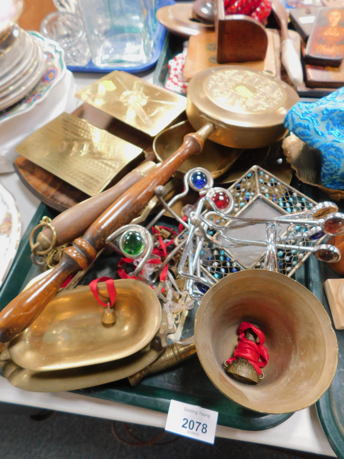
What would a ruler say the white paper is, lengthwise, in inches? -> 2.7 inches
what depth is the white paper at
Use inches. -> 19.6 inches
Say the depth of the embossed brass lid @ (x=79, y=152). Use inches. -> 27.0 inches
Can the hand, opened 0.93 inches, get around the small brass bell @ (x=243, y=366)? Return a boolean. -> False
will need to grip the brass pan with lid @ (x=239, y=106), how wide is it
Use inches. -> 7.3 inches
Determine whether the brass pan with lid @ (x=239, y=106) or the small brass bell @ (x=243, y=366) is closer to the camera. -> The small brass bell
